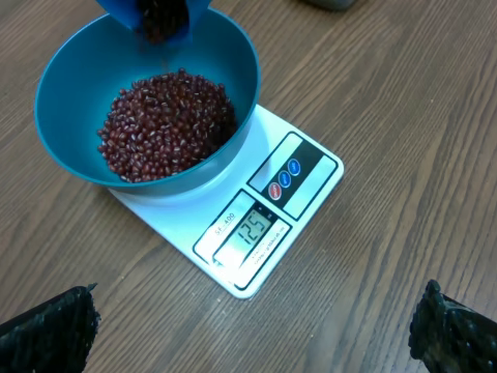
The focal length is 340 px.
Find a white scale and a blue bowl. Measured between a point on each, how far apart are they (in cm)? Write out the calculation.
White scale: pixel (232, 223), depth ≈ 28.5 cm
Blue bowl: pixel (104, 60), depth ≈ 28.9 cm
Difference across the image ≈ 17.9 cm
Depth difference = 28.9 − 28.5 = 0.4 cm
Distance = √(difference across the image² + depth difference²) = √(17.9² + 0.4²) = 17.9 cm
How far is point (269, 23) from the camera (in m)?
0.402
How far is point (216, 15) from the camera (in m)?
0.264
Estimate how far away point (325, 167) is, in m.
0.305
